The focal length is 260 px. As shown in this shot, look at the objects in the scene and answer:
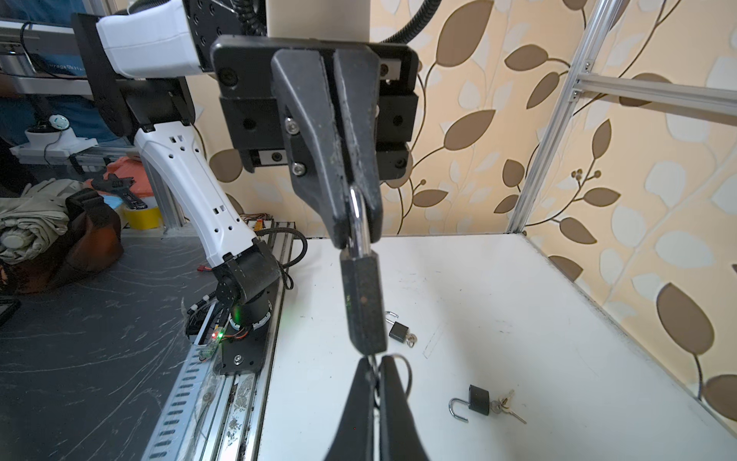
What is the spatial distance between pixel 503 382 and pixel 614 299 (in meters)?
0.383

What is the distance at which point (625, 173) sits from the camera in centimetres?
57.4

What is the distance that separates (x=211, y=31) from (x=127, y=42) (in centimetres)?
15.1

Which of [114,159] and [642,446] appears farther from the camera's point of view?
[114,159]

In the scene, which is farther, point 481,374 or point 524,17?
point 524,17

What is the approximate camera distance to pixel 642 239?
54.2 cm

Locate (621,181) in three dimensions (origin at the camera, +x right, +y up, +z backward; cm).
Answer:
(54.7, 9.0, -58.1)

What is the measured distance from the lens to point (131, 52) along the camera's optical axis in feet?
0.910

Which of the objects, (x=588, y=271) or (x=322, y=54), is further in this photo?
(x=588, y=271)

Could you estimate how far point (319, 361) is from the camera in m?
0.428

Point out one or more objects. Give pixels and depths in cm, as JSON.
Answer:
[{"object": "padlock", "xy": [363, 304], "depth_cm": 7.6}, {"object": "key", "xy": [373, 363], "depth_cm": 8.4}]

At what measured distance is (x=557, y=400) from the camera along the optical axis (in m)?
0.416

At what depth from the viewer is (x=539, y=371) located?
0.454 metres

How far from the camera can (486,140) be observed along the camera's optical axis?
73.1cm

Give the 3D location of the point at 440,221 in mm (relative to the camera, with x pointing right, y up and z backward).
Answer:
(204, 7, -843)

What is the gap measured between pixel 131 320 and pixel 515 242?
921 millimetres

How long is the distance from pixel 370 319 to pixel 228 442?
39.1 centimetres

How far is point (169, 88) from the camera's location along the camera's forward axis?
344 mm
